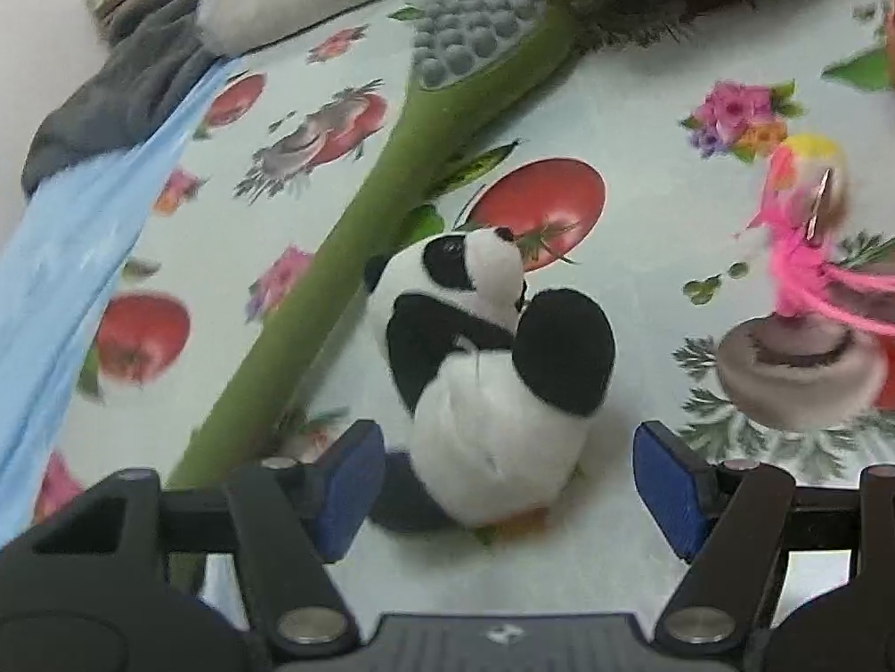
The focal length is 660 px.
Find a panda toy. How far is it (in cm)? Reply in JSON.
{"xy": [498, 385], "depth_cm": 18.9}
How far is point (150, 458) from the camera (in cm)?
30.6
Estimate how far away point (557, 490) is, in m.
0.20
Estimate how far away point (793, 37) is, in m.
0.31
